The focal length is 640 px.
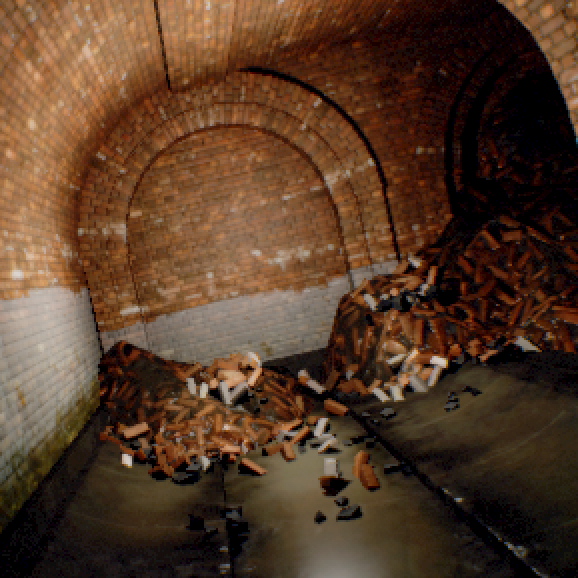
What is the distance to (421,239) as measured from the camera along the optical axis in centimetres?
990

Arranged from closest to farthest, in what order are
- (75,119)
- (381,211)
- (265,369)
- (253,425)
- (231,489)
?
1. (231,489)
2. (75,119)
3. (253,425)
4. (265,369)
5. (381,211)

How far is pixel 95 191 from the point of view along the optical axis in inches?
357

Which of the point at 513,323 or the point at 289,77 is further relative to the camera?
the point at 289,77

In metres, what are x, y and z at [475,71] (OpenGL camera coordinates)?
(2.55, 3.11, -9.96)

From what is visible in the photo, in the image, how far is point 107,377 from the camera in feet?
28.1

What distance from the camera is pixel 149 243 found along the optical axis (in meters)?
9.66

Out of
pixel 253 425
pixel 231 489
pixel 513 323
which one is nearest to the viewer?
pixel 231 489

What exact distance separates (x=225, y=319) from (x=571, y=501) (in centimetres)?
617

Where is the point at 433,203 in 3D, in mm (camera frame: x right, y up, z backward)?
(1970, 1217, -9803)

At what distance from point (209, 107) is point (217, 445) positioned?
4944mm

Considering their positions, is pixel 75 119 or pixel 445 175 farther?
pixel 445 175

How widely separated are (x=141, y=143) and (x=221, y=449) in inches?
184

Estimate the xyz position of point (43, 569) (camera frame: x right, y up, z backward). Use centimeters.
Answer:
(-163, -186, -396)

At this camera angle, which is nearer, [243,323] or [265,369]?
[265,369]

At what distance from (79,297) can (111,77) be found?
2.90 metres

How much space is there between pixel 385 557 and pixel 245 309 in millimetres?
5845

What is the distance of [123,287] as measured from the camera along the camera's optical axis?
30.6 feet

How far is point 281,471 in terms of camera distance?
21.3ft

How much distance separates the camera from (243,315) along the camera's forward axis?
9.89 metres

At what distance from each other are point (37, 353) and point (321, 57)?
6178 mm

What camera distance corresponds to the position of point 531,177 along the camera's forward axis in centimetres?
982

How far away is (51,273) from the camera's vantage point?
7.01 m
